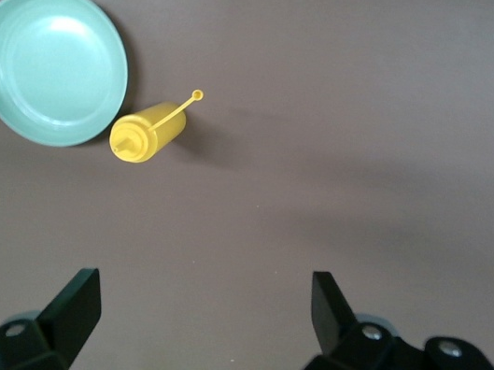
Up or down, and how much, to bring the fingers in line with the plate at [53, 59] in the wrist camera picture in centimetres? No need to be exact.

Around 14 centimetres up, I think.

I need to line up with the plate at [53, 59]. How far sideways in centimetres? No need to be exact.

Looks like 22 centimetres left.

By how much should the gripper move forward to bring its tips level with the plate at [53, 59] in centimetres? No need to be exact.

Approx. 33 centimetres.

